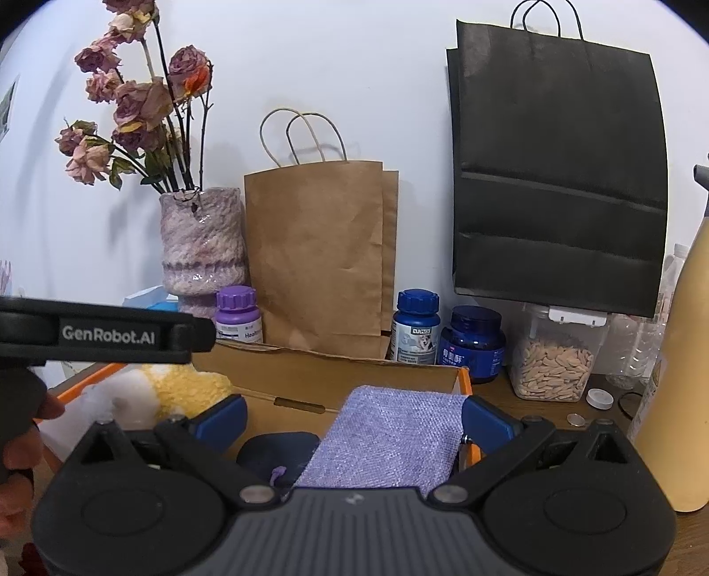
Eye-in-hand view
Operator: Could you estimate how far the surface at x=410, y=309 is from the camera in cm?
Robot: 40.4
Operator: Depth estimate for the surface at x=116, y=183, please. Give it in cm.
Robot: 35.4
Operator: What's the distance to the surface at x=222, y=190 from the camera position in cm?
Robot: 39.1
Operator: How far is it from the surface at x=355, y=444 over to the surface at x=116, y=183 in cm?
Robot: 46.9
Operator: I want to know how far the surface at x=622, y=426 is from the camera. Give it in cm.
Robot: 27.9
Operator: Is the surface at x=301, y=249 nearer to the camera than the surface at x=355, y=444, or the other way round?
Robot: surface at x=355, y=444
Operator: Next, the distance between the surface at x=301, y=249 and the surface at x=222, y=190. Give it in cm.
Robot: 14.0
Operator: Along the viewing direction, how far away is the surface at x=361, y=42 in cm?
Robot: 35.1
